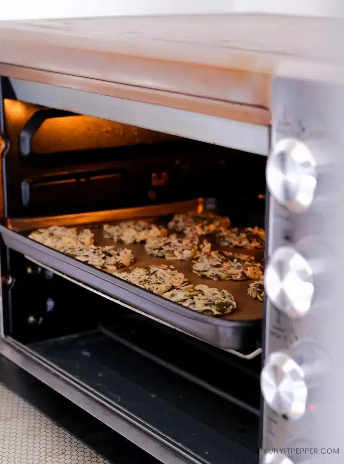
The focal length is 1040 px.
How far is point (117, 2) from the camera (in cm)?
122.2
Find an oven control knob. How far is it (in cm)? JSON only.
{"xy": [293, 379], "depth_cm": 65.0}
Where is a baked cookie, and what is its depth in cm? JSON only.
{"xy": [153, 277], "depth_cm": 90.6}
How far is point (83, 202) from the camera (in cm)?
104.1
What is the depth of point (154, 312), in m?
0.780
